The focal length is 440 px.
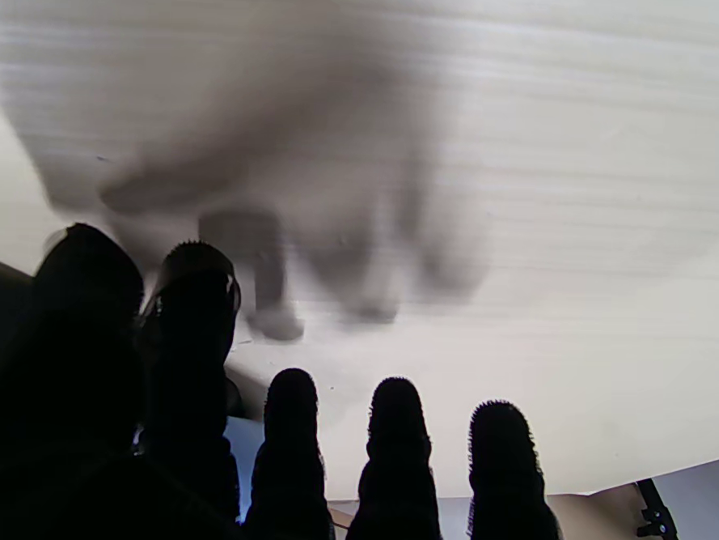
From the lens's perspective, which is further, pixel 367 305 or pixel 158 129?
pixel 367 305

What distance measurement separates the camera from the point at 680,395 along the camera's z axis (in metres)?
0.295

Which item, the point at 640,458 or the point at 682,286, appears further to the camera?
the point at 640,458

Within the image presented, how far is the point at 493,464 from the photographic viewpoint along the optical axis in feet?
0.383

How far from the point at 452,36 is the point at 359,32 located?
1.7cm

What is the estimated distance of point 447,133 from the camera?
0.334ft

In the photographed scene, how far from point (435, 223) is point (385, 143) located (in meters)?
0.035

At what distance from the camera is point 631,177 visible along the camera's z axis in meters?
0.121

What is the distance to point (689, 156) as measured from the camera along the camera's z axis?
0.117m

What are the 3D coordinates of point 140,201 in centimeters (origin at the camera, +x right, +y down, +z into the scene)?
(-5.7, -1.8, 10.9)

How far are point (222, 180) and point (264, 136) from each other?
0.018m

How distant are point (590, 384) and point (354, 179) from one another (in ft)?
0.717

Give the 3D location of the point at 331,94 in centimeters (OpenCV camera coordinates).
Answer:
(-0.6, -3.5, 8.9)

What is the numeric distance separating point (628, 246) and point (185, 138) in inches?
5.34

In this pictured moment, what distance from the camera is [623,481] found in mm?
577

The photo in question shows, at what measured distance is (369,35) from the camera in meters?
0.080

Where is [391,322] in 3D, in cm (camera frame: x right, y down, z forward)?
(1.2, 2.1, 18.0)

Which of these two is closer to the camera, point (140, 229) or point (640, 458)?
point (140, 229)

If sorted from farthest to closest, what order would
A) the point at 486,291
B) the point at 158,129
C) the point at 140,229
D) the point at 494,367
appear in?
the point at 494,367
the point at 486,291
the point at 140,229
the point at 158,129

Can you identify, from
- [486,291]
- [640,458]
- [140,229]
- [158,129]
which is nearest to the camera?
[158,129]

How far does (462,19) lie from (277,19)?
0.106 ft

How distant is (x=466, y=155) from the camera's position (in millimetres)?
109

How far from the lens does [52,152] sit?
0.305 ft
